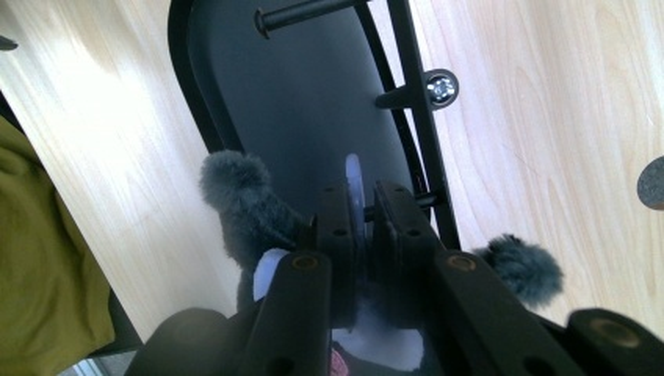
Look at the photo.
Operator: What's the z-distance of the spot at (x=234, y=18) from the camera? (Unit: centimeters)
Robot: 27.3 cm.
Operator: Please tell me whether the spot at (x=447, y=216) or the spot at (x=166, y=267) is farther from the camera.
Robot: The spot at (x=166, y=267).
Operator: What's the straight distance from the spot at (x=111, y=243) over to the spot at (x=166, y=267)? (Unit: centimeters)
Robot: 5.7 cm.
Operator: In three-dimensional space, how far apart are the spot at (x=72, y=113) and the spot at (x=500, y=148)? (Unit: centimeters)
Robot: 37.4 cm.
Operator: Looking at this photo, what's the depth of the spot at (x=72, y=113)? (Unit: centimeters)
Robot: 29.9 cm.
